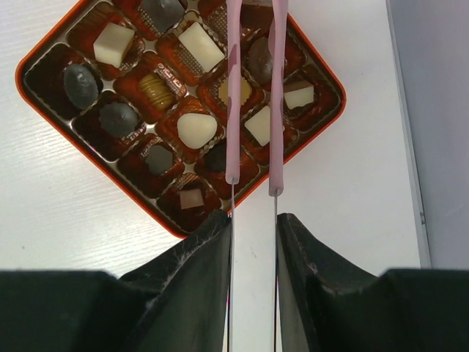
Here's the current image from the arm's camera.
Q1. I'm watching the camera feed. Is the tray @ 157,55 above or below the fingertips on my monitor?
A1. above

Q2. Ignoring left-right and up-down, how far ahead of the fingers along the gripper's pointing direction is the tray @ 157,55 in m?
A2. 0.161 m

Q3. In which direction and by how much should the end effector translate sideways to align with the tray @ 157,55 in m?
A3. left: 0.082 m

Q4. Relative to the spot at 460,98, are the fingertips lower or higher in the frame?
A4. lower

